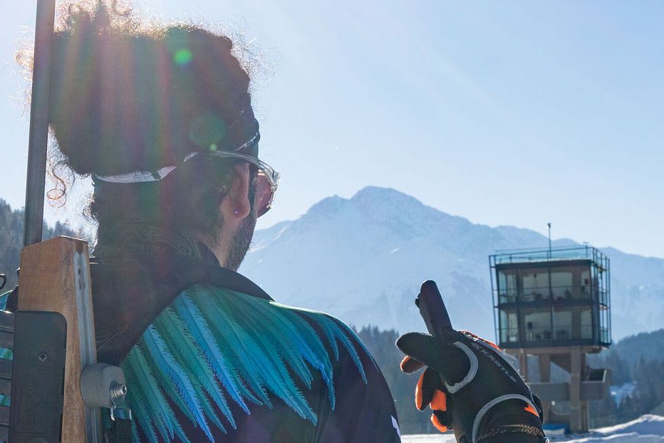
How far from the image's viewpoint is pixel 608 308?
2071 inches

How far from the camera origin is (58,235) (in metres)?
1.29

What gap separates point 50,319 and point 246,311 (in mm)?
298

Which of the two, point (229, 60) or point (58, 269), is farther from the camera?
point (229, 60)

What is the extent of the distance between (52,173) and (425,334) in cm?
74

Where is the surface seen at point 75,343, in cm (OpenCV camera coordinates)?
(-32, 15, 126)

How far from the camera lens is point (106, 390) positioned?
1235mm

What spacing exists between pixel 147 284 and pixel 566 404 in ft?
171

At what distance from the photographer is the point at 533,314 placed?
51.7 meters

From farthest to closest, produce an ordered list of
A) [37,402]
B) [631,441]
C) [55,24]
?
[631,441]
[55,24]
[37,402]

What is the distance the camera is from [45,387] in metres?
1.24

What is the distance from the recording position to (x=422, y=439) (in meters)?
48.9

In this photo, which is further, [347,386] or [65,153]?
[65,153]

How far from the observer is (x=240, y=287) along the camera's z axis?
147 cm

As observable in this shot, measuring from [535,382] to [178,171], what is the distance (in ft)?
151

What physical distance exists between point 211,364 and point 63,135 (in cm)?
52

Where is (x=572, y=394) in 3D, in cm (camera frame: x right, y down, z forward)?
(1141, 823, 4929)

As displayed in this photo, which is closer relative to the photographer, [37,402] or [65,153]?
[37,402]

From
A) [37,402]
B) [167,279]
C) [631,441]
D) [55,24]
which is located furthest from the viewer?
[631,441]

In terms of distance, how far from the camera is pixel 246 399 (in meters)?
1.36

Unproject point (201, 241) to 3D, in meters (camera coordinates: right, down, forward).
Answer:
(-0.21, 0.03, 1.61)

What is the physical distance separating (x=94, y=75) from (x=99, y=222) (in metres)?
0.25

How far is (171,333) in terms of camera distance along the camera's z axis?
1423mm
